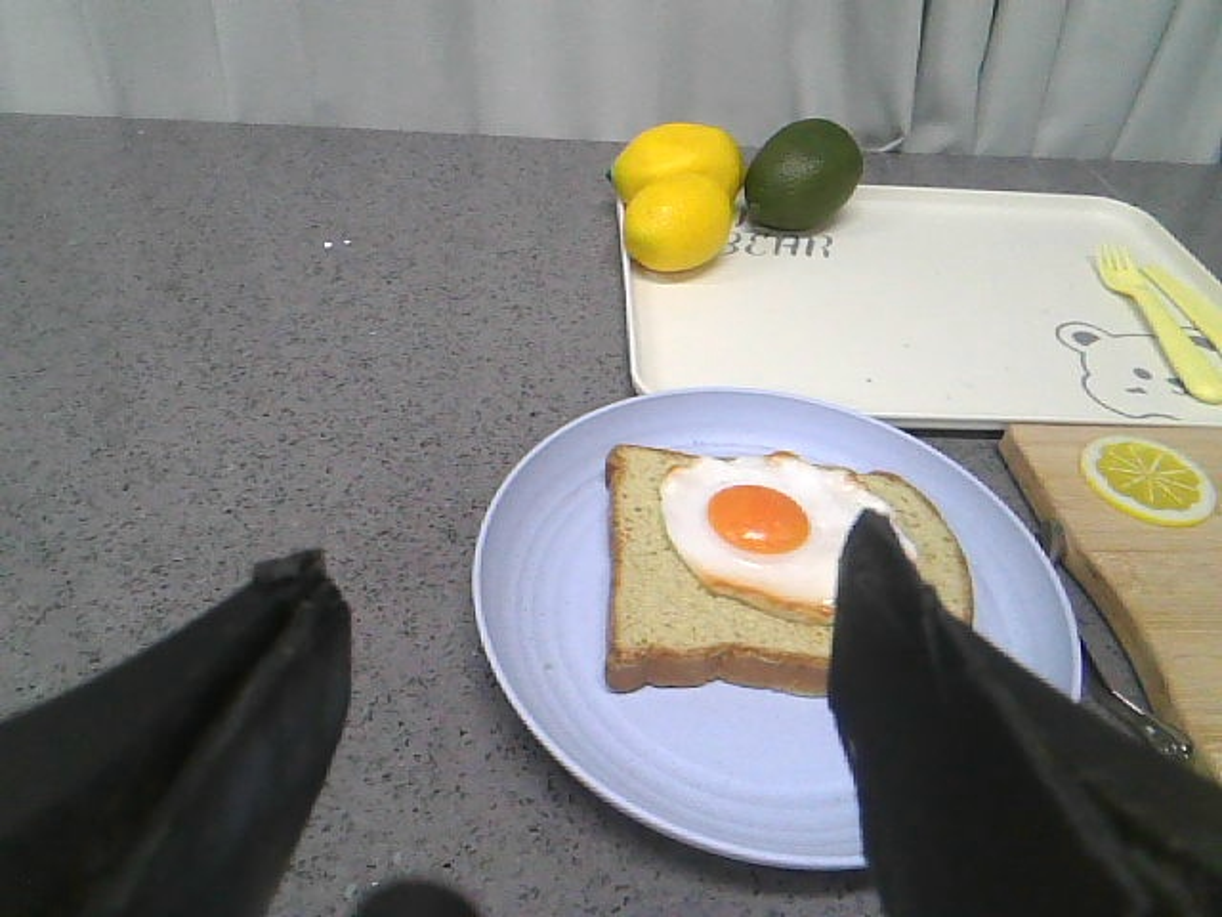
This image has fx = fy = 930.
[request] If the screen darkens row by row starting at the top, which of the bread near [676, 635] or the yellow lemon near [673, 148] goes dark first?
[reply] the yellow lemon
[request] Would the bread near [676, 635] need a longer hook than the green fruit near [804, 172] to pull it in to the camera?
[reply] no
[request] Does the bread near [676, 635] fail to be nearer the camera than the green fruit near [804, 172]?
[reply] no
